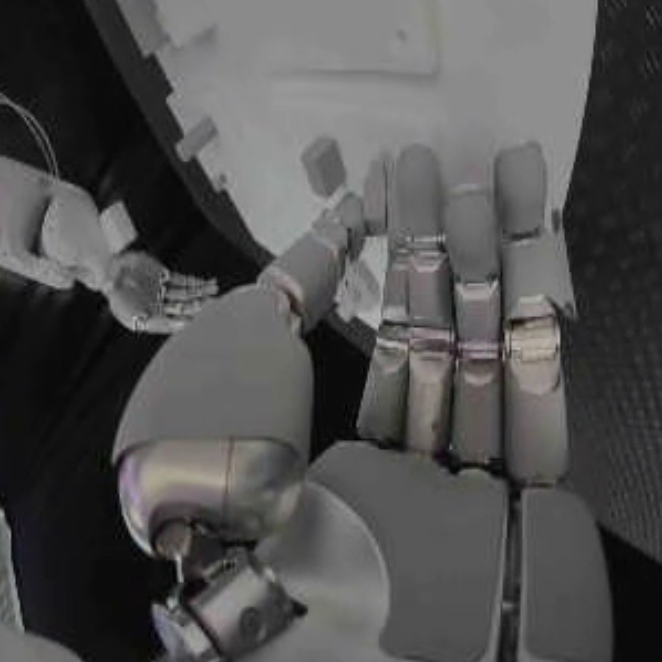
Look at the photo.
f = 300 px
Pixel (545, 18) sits 5.2 cm from the camera.
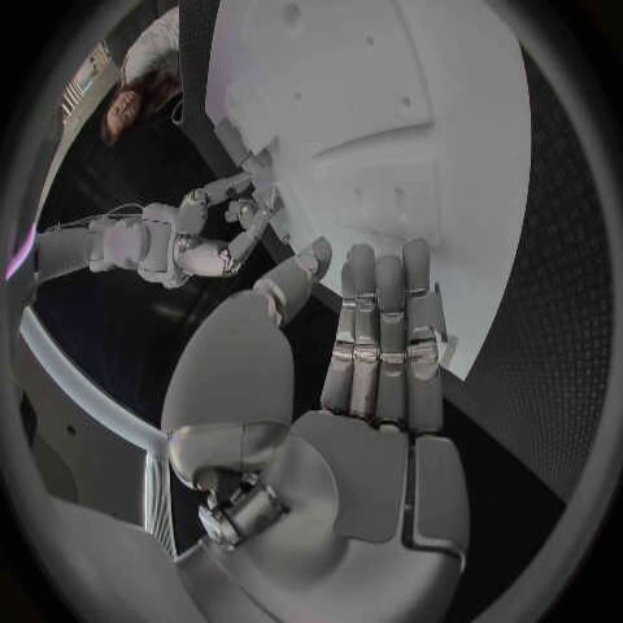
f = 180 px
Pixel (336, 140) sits 10.3 cm from the camera.
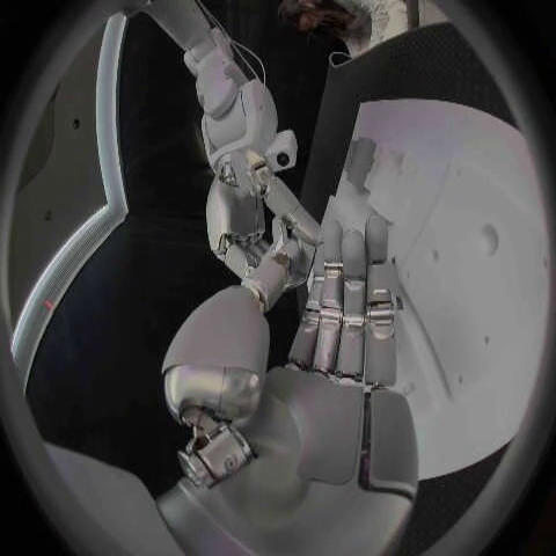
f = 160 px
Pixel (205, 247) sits 117.7 cm from the camera.
